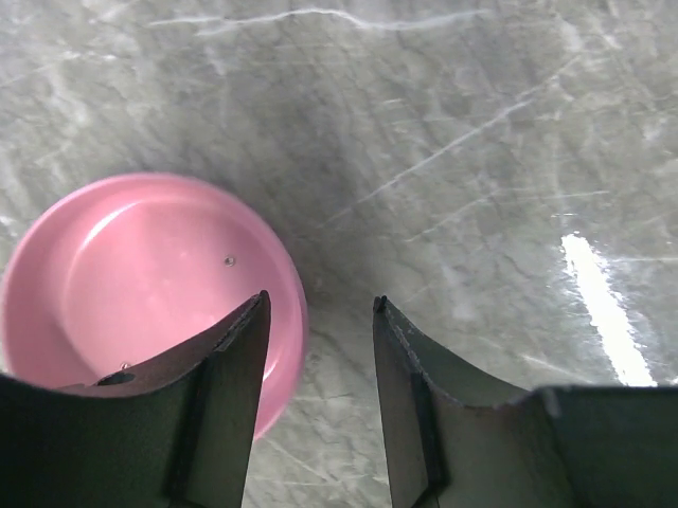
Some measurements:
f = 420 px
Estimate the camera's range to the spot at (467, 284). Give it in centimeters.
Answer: 16cm
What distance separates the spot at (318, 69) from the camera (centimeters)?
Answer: 16cm
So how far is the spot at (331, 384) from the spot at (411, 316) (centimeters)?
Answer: 5cm
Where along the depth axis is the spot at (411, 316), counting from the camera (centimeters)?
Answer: 16cm
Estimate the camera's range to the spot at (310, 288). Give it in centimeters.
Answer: 17cm
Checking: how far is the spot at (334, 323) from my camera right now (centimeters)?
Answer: 17cm
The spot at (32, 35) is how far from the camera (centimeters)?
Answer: 18cm
